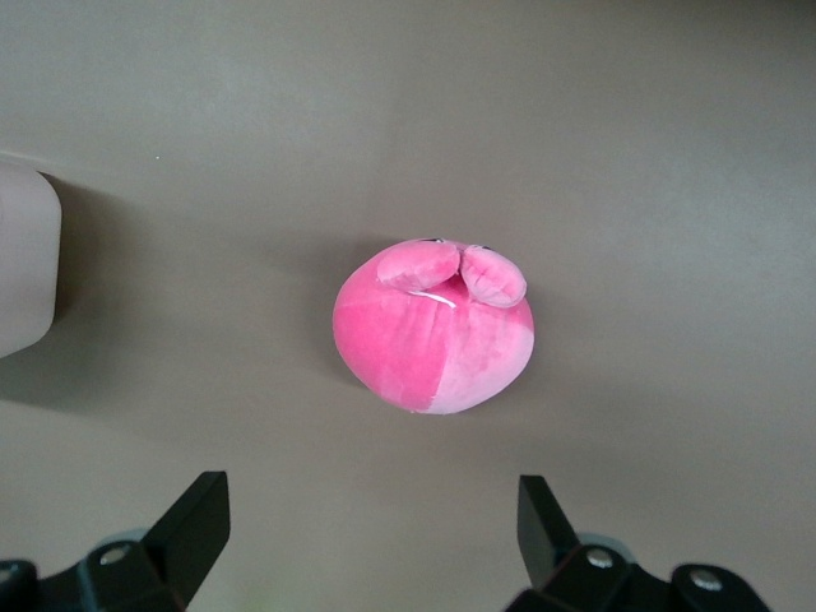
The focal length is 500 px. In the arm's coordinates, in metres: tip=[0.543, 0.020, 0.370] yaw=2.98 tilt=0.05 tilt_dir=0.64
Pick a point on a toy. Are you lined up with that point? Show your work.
Toy: pixel (435, 318)
Spot straight below the gripper: (405, 336)
Gap right in the picture ≈ 0.025 m
Gap up in the picture ≈ 0.016 m
Picture right, in the arm's axes = (cos(yaw), sin(yaw)) = (cos(2.98), sin(2.98)) = (-0.987, 0.161)
Picture up, in the arm's axes = (-sin(yaw), cos(yaw)) = (-0.161, -0.987)
Move = gap right × picture right + gap up × picture up = 0.025 × (-0.987, 0.161) + 0.016 × (-0.161, -0.987) = (-0.027, -0.012) m
Goal = tip + move = (0.543, 0.020) + (-0.027, -0.012) = (0.516, 0.008) m
Distance to move = √((-0.027)² + (-0.012)²) = 0.030 m
Lined up (within 0.02 m)? 0.030 ≥ 0.02, so no
